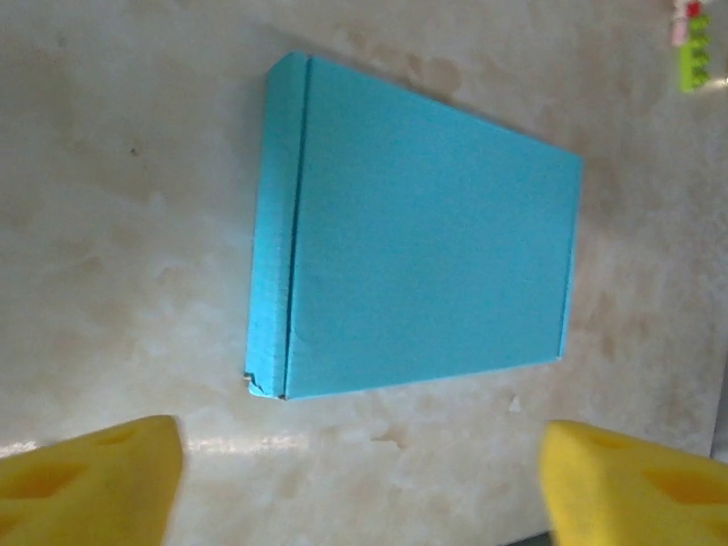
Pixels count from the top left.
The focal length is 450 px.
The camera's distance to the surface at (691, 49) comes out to 15.8 inches.
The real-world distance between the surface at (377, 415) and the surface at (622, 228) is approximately 11.1 inches.
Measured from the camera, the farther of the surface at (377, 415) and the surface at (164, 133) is the surface at (377, 415).
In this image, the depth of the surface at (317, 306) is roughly 6.8 inches.
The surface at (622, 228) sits 14.8 inches from the camera.
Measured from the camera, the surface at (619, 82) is 13.8 inches away.
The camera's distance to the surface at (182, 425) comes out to 6.9 inches.
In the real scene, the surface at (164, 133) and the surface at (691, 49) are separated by 18.5 inches, point to point.
